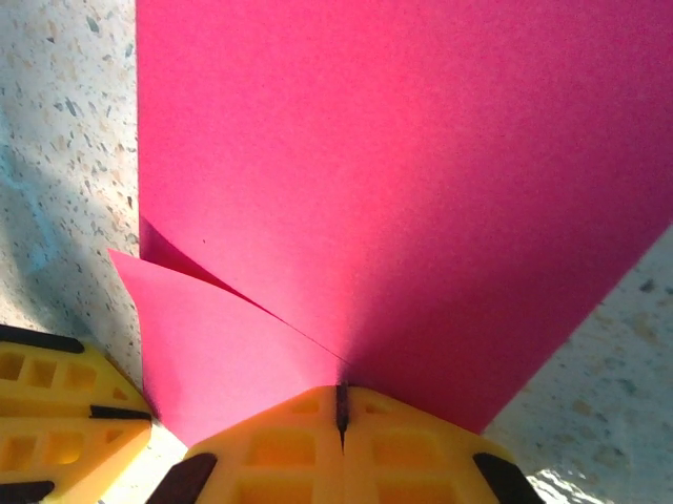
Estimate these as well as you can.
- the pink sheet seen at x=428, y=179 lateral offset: Right: 0.5 inches.
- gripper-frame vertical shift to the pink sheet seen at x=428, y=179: Up: 2.1 inches.
